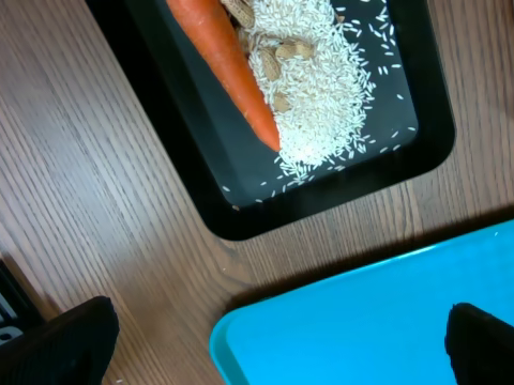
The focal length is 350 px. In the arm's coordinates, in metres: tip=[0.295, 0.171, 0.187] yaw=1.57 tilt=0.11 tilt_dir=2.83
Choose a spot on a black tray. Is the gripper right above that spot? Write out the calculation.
Black tray: pixel (259, 218)
Where the gripper would land: (274, 153)
Offset right in the image ≈ -0.012 m
Offset up in the image ≈ -0.051 m
Image right, in the arm's axes = (cos(yaw), sin(yaw)) = (cos(1.57), sin(1.57)) = (0.001, 1.000)
Image up, in the arm's axes = (-sin(yaw), cos(yaw)) = (-1.000, 0.001)
Move = offset right × image right + offset up × image up = -0.012 × (0.001, 1.000) + (-0.051) × (-1.000, 0.001) = (0.051, -0.012) m
Target = tip + move = (0.295, 0.171) + (0.051, -0.012) = (0.346, 0.159) m
Length of the move = √(0.051² + (-0.012)²) = 0.052 m
Lined up (within 0.02 m)? 0.052 ≥ 0.02, so no
